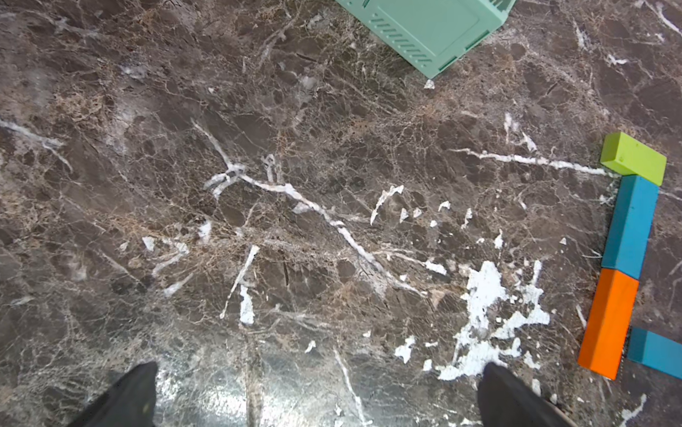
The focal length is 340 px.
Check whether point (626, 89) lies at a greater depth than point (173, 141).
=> yes
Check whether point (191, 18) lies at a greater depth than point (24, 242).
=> yes
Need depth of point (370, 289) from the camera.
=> around 28.1 cm
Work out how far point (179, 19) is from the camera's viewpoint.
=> around 24.5 cm
